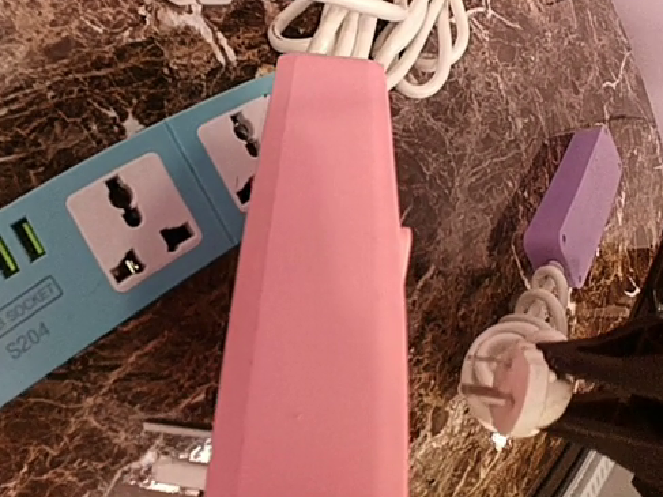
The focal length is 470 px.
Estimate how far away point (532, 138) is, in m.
0.312
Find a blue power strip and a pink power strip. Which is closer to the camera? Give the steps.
Blue power strip: pixel (15, 296), depth ≈ 11.8 cm
Pink power strip: pixel (306, 489), depth ≈ 6.1 cm
Compare the depths: 6.1 < 11.8
Closer: pink power strip
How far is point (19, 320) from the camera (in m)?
0.119
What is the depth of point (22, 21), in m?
0.146
